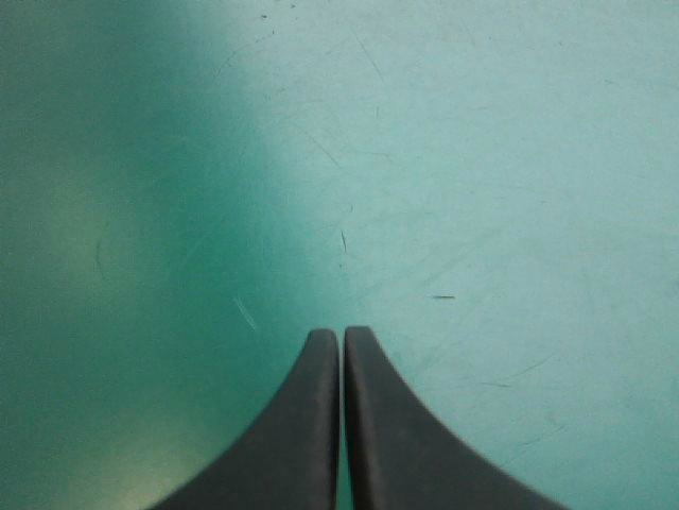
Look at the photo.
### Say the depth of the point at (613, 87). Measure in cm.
25.5 cm

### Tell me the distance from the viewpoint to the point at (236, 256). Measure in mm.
242 mm

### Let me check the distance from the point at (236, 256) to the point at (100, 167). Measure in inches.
3.4 in

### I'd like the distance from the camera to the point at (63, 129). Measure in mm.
276 mm

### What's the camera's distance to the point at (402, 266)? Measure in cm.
23.3 cm

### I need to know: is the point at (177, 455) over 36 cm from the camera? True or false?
false

